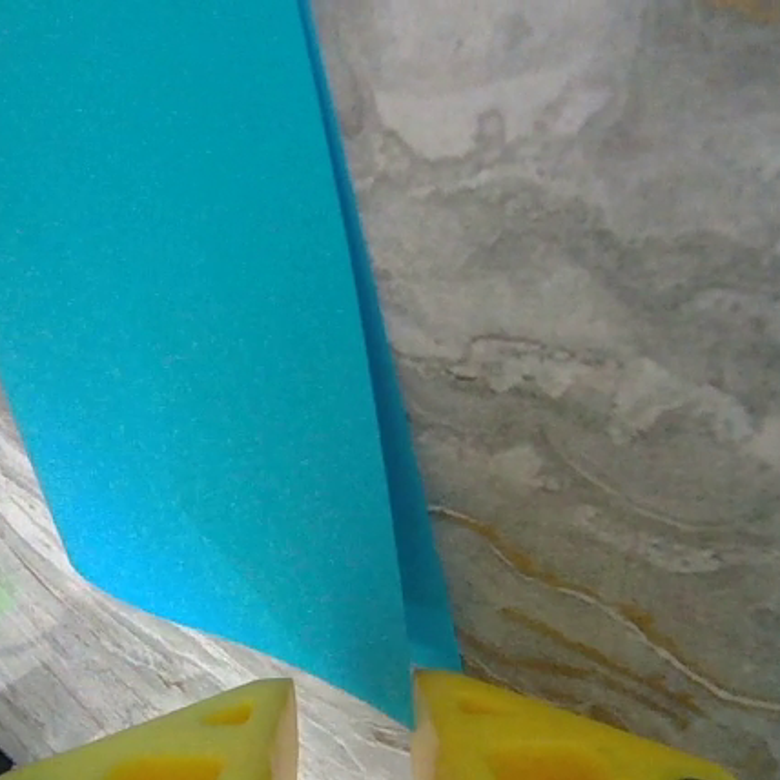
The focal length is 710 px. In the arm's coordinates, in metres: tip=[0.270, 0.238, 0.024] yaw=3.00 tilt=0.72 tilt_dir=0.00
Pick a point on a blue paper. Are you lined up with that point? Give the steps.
Blue paper: at (132, 163)
Spot straight below the gripper: (399, 663)
Gap right in the picture ≈ -0.041 m
Gap up in the picture ≈ 0.063 m
Picture right, in the arm's axes = (cos(yaw), sin(yaw)) = (cos(3.00), sin(3.00)) = (-0.990, 0.141)
Picture up, in the arm's axes = (-sin(yaw), cos(yaw)) = (-0.141, -0.990)
Move = gap right * picture right + gap up * picture up = -0.041 * (-0.990, 0.141) + 0.063 * (-0.141, -0.990) = (0.032, -0.068) m
Goal = tip + move = (0.270, 0.238) + (0.032, -0.068) = (0.302, 0.170) m
Distance to move = sqrt(0.032^2 + (-0.068)^2) = 0.075 m
Lined up (within 0.02 m)? 0.075 >= 0.02, so no
